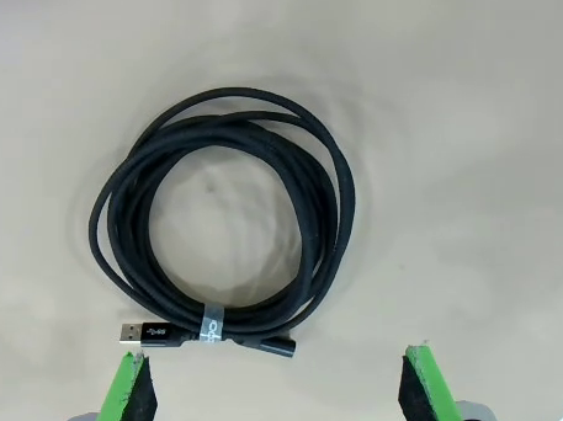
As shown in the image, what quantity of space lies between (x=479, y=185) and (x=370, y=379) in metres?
0.139

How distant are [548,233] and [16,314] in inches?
13.37

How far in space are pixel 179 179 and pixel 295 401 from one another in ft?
0.511

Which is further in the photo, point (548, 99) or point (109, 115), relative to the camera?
point (548, 99)

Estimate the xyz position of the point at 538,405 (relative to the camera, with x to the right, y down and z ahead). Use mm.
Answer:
(211, 154, 296)

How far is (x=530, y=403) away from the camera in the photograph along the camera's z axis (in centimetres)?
29.3

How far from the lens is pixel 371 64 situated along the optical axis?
0.221m

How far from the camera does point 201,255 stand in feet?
0.773

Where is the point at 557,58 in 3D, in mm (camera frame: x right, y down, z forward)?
(170, -97, 229)

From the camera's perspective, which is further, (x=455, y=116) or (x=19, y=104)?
(x=455, y=116)

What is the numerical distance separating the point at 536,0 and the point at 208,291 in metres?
0.261

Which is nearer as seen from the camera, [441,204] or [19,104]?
[19,104]

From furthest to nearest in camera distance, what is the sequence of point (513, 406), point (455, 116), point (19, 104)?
point (513, 406)
point (455, 116)
point (19, 104)

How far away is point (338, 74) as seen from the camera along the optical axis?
22.0cm

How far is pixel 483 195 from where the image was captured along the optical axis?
24.5 centimetres

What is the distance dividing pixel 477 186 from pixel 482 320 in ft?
0.297

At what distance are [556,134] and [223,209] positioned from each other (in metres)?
0.207

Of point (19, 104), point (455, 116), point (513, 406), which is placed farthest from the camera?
point (513, 406)

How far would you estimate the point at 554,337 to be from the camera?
0.279 meters

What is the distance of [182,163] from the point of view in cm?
22.3

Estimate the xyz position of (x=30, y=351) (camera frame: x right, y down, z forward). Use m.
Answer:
(-0.157, 0.086, 0.238)

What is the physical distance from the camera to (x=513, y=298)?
265 mm

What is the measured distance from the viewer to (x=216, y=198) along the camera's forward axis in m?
0.229
